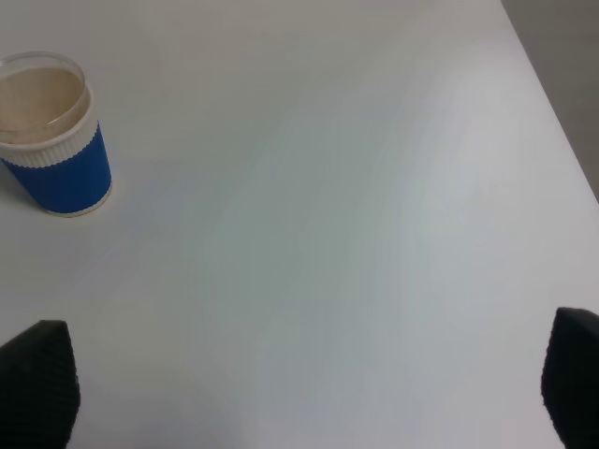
In this picture, how far from the camera is point <387, 360>? ~0.352 metres.
In this picture, how far from the camera is point <389, 232>? ~0.413 metres.
In this picture, how far from the camera is point <246, 291>? ~0.380 metres.
In this picture, how far from the camera is point <536, 361>? ~0.354 metres.
In this picture, how far from the camera is point <476, 341>? ~0.361 metres.
In this picture, how far from the camera is point <547, 116>? ~0.497 metres.
Could you estimate how far point <367, 118> is from the camera? ~0.491 metres.
